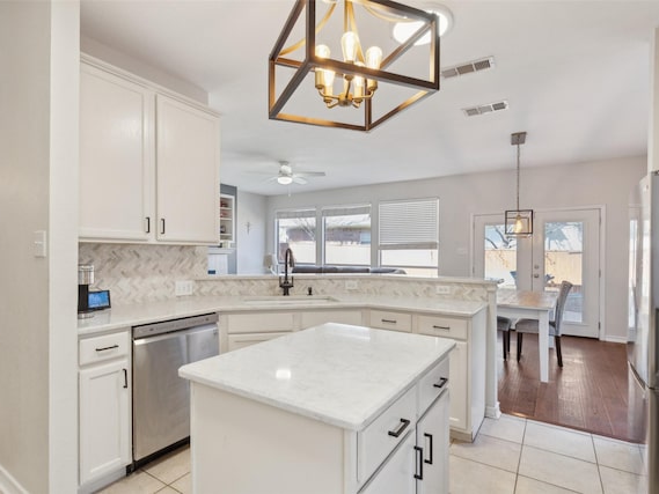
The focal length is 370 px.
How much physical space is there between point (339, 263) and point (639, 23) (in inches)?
247

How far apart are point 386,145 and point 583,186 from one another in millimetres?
3186

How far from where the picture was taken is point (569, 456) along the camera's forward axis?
2.45 m

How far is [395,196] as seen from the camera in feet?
23.9

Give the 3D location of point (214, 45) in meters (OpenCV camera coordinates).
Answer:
(-0.77, -1.36, 2.45)

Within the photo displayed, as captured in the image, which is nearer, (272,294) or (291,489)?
(291,489)

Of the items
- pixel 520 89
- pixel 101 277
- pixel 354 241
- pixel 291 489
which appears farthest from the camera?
pixel 354 241

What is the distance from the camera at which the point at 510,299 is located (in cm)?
408

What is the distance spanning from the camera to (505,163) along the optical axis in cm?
572

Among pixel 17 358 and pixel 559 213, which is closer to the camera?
pixel 17 358

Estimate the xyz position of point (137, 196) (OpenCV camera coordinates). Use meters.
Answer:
(-1.30, -0.35, 2.45)

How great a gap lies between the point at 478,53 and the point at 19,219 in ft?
9.85

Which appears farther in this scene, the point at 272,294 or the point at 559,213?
the point at 559,213

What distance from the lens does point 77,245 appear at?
1.85m

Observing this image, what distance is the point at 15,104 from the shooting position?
191 cm

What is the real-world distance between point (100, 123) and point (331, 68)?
1.87m

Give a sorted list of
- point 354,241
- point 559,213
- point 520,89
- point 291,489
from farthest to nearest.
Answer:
point 354,241 > point 559,213 > point 520,89 > point 291,489

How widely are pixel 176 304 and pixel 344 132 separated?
2.79 meters

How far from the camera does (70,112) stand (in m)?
1.80

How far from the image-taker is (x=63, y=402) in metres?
1.76

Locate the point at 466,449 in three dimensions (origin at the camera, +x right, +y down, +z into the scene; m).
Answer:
(0.91, 1.36, 2.51)

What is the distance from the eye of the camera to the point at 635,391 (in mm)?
2095

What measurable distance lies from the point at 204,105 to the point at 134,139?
685mm
